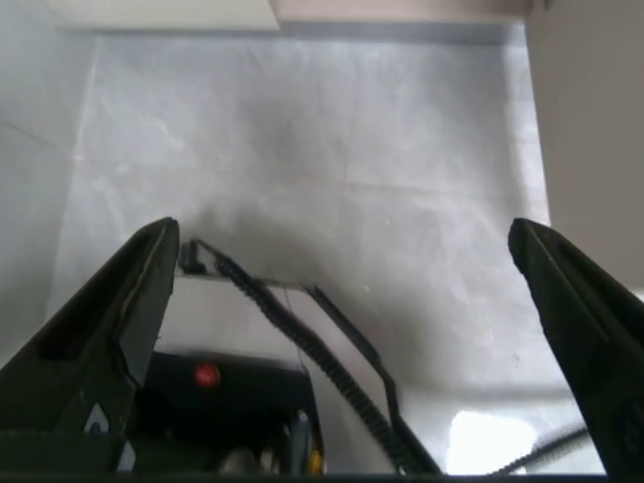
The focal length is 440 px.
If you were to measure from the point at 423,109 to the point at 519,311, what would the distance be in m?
0.38

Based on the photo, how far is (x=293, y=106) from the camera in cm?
81.6

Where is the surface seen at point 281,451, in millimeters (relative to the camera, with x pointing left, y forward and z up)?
(48, 516, -247)

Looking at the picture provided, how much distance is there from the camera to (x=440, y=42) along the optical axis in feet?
2.57

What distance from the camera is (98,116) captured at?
88.4 cm

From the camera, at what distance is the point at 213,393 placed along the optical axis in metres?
0.54

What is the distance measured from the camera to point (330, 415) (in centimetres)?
51.0

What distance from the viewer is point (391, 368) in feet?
2.37

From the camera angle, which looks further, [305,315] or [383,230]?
[383,230]

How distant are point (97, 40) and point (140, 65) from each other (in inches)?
4.45

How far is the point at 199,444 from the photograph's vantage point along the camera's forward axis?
21.60 inches

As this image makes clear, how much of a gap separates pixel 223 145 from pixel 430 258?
0.43 metres

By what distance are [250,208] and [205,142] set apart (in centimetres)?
16.1

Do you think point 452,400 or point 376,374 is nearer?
point 376,374

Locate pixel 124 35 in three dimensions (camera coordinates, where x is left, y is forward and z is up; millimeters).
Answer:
(406, 891, 424)

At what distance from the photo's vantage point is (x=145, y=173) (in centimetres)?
85.3

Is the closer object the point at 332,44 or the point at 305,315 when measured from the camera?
the point at 305,315

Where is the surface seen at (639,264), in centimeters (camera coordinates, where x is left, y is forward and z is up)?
(-28.1, 39.1, -2.1)

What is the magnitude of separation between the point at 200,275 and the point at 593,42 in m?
0.51

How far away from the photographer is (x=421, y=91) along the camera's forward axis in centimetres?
77.6

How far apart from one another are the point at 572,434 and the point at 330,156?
582 mm
